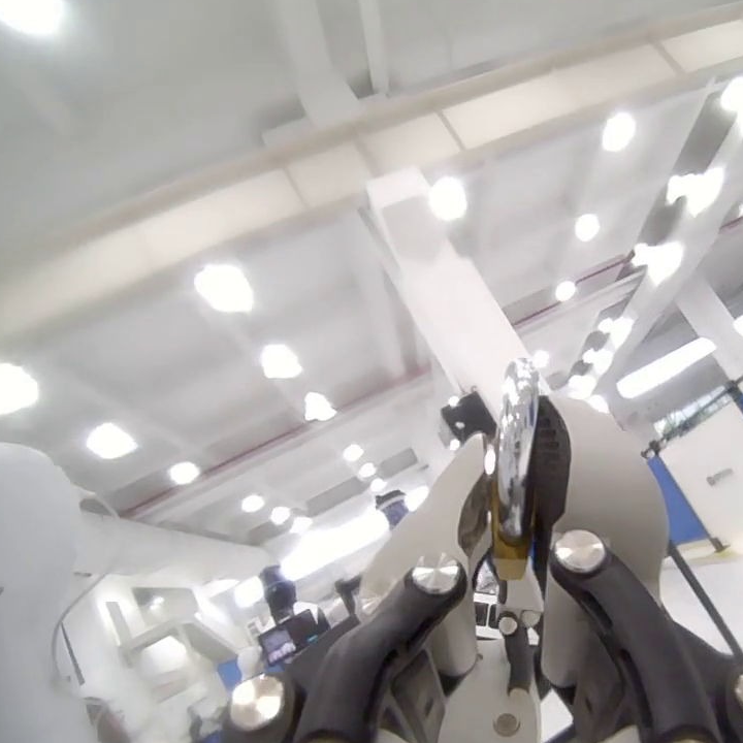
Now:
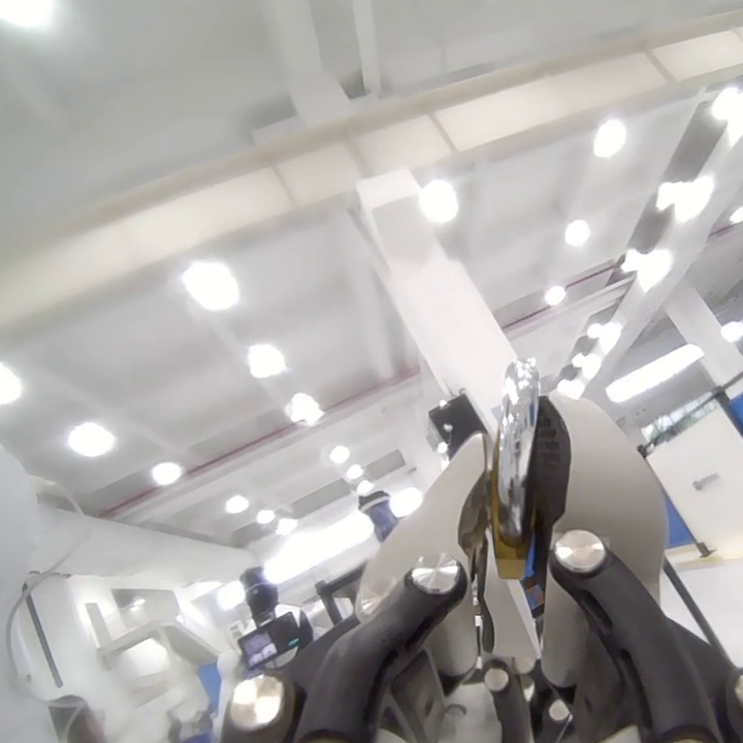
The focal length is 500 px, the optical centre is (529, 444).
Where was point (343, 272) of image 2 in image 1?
[353, 272]
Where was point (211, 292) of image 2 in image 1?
[223, 295]
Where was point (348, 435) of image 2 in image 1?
[361, 434]
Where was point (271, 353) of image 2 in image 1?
[284, 353]
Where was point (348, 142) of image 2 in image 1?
[357, 142]
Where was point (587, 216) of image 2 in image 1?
[597, 210]
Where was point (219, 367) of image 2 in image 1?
[233, 368]
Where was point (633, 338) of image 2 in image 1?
[644, 333]
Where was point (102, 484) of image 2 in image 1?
[121, 485]
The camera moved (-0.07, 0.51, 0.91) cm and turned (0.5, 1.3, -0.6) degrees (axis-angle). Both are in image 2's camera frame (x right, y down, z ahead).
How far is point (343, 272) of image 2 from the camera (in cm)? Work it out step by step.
Same point in image 1: (353, 272)
Lens distortion: small
With the camera's turn undone = (353, 272) rotated by (-0.5, -1.3, 0.6) degrees = (342, 274)
Disparity in y = 274 - 272 = 2 px, too small to triangulate
Depth by eye ~ 535.3 cm
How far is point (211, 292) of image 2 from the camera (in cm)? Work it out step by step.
Same point in image 1: (223, 295)
Lens distortion: too large to triangulate
Depth by eye ~ 470.4 cm
